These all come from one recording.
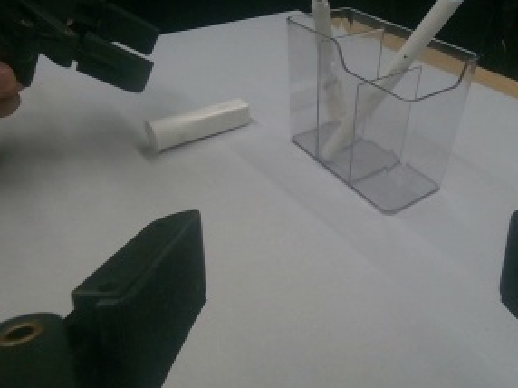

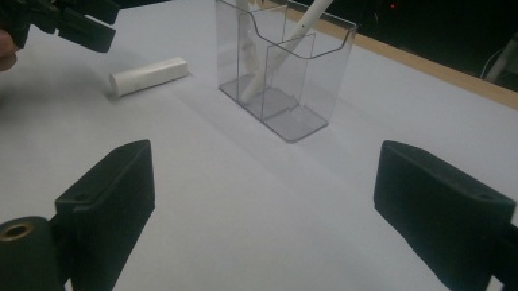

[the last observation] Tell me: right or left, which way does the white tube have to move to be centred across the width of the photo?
right

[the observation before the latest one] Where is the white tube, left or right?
left

